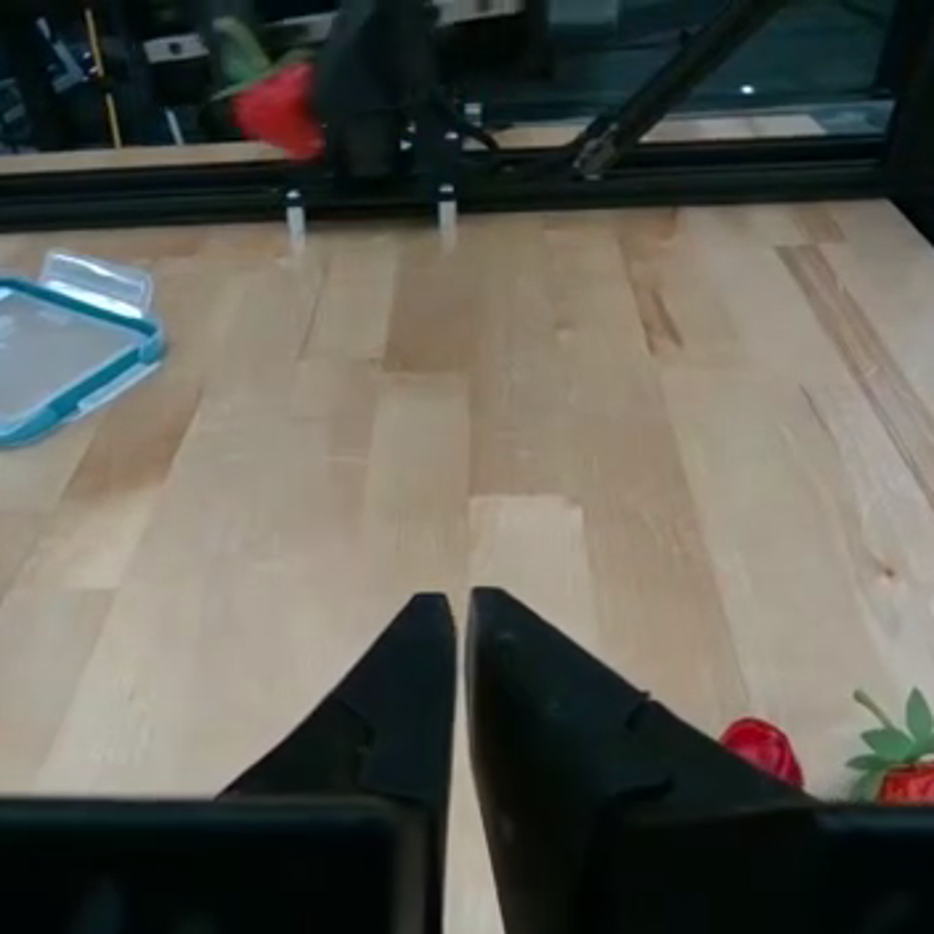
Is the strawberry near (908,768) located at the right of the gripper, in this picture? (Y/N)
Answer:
Y.
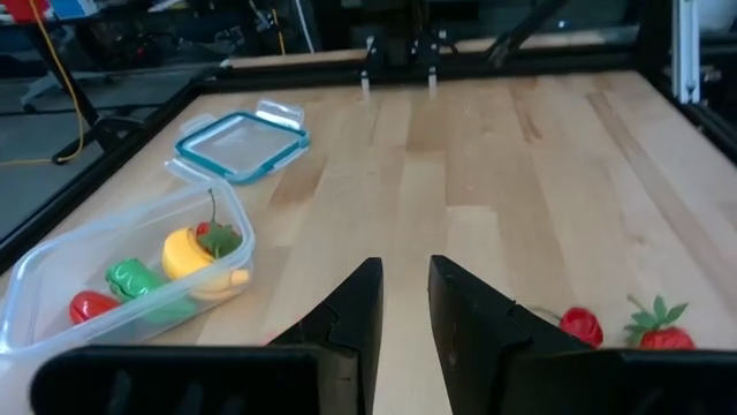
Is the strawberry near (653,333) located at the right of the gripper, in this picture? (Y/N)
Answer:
Y.
